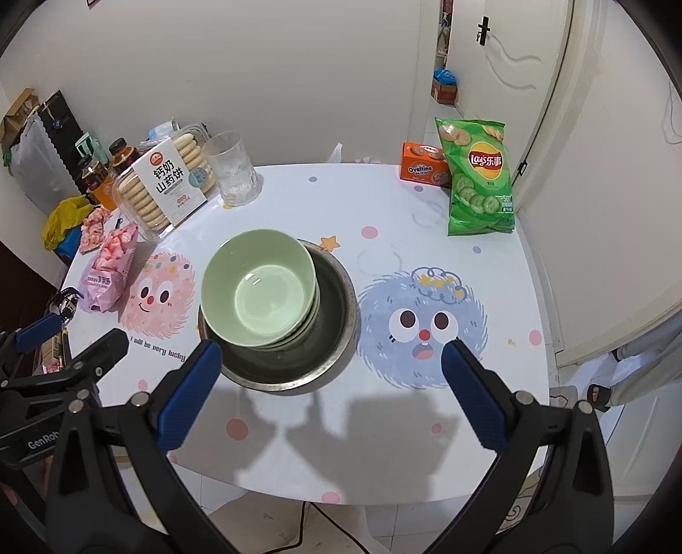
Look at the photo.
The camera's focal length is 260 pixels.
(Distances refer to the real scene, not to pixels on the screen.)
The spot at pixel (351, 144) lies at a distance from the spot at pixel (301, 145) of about 22 cm.
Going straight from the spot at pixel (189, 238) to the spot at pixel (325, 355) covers 32 cm.
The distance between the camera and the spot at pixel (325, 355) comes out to 27 cm.
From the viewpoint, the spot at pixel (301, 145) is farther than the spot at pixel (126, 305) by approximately 71 cm.
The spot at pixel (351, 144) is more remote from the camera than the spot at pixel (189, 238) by 63 cm.
